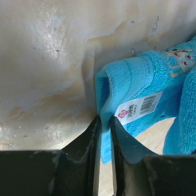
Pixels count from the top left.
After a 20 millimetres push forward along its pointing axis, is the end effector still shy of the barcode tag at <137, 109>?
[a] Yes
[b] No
[b]

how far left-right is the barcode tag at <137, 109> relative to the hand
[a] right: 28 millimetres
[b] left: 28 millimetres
[a]

